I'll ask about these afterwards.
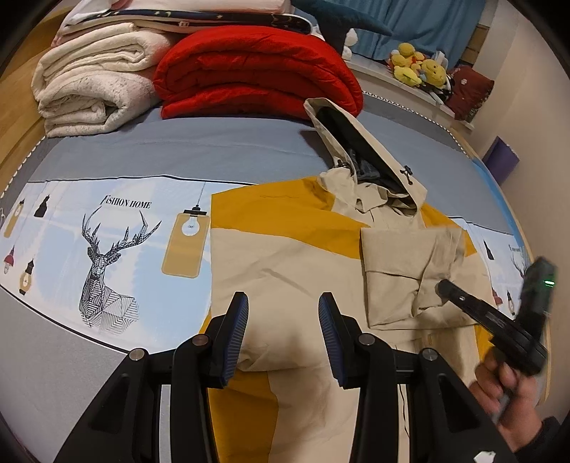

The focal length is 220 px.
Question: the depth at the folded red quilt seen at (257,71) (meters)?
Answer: Approximately 0.399 meters

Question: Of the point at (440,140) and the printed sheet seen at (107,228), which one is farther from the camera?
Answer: The point at (440,140)

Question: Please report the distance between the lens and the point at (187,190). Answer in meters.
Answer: Approximately 0.365 meters

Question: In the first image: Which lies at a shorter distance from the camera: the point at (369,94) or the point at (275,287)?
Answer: The point at (275,287)

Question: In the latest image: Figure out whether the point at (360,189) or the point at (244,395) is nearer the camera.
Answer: The point at (244,395)

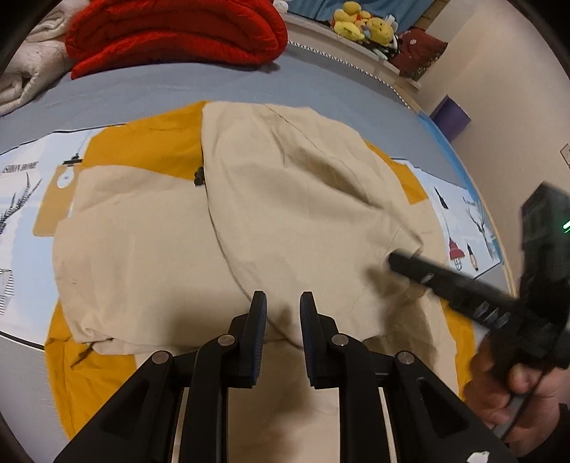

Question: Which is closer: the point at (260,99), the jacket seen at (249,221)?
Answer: The jacket seen at (249,221)

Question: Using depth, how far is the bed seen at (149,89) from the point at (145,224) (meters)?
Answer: Approximately 0.315 meters

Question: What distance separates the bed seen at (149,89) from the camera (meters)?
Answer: Approximately 0.281 meters

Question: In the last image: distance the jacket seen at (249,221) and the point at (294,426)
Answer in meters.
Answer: Approximately 0.195 meters

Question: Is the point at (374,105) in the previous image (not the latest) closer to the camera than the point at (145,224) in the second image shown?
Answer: No

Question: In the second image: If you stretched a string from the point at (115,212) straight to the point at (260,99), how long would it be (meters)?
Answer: Approximately 0.338 meters

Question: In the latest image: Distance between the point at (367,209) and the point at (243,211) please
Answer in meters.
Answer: Approximately 0.124 meters

